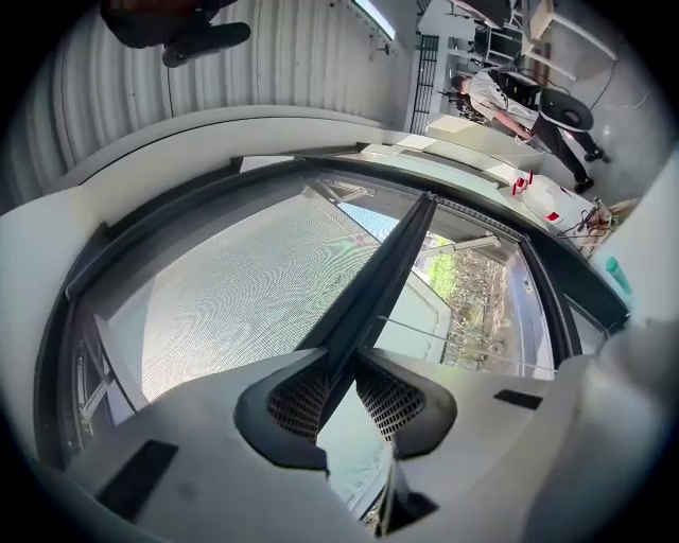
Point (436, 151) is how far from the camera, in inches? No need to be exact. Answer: 80
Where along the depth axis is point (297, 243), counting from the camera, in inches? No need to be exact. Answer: 19
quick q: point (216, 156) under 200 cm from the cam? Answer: yes
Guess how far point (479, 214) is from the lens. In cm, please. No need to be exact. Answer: 33
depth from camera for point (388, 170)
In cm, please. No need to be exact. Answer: 43
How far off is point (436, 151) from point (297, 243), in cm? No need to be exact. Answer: 291
